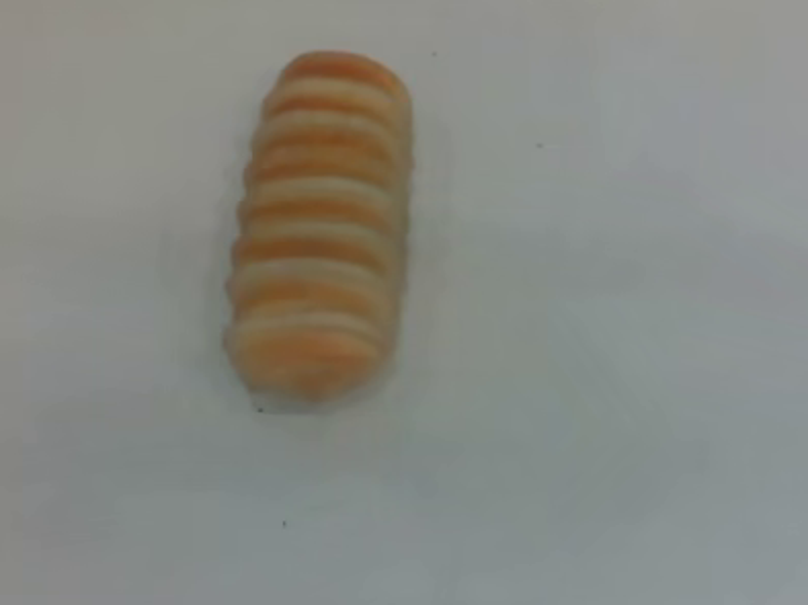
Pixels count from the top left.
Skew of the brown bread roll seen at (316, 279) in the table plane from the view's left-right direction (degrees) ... 86 degrees
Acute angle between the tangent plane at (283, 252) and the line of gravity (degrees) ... 77 degrees
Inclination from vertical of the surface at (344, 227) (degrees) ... 80 degrees
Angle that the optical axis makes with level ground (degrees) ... 59 degrees
